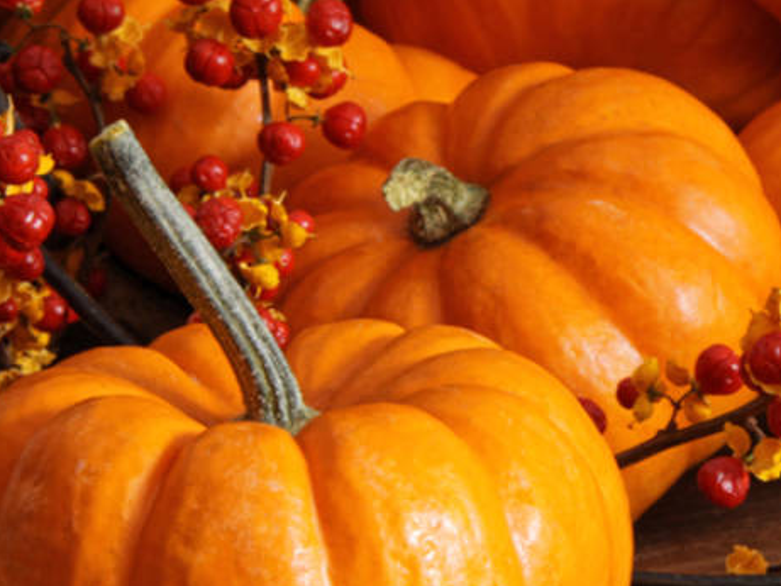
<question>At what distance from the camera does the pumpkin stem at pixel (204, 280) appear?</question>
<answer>Close to 0.361 metres.</answer>
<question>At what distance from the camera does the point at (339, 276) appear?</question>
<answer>Close to 0.456 metres.</answer>
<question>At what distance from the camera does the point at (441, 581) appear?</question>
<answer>Close to 0.352 metres.</answer>
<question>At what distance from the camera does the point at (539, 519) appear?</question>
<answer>Close to 0.362 metres.</answer>
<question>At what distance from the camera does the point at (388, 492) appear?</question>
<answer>Close to 0.353 metres.</answer>
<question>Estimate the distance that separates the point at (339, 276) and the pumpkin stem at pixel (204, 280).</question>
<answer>~0.094 metres</answer>
